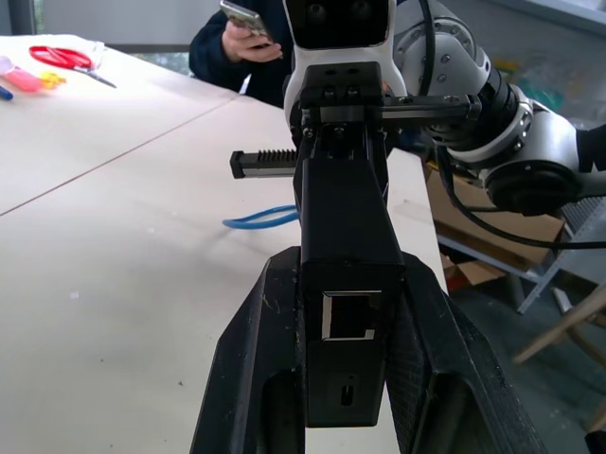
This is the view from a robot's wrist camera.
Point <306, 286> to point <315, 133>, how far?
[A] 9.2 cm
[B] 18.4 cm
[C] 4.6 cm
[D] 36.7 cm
[A] 9.2 cm
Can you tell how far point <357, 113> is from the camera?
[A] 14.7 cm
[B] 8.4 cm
[A] 14.7 cm
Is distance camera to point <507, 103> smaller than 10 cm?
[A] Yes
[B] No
[B] No
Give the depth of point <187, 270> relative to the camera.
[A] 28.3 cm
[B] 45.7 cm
[A] 28.3 cm
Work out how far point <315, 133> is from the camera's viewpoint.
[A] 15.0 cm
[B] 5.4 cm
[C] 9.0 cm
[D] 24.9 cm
[A] 15.0 cm
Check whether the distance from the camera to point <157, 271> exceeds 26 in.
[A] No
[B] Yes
[A] No
